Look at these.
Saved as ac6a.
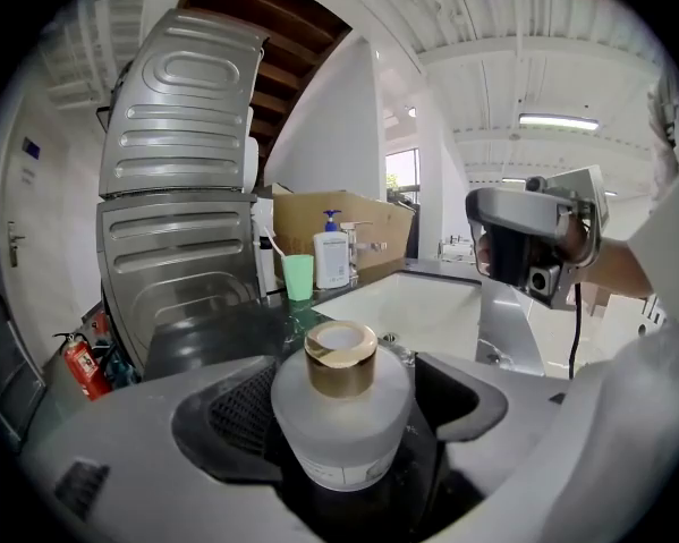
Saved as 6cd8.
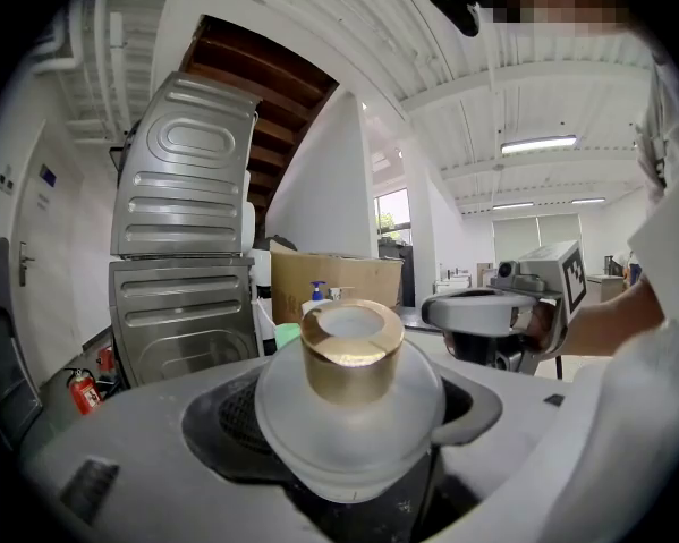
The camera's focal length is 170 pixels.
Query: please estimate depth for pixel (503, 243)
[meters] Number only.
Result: 4.49
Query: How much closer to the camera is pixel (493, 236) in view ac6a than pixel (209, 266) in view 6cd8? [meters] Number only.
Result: 0.41
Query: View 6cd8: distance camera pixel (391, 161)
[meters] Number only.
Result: 2.92
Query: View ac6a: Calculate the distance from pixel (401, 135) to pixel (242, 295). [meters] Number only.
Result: 4.13
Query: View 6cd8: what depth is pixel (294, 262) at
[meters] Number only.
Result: 0.76
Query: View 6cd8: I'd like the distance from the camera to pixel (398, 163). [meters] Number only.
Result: 2.97
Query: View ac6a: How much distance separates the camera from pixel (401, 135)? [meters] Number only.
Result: 2.91
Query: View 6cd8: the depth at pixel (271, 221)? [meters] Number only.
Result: 2.20
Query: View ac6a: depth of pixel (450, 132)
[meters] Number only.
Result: 2.16
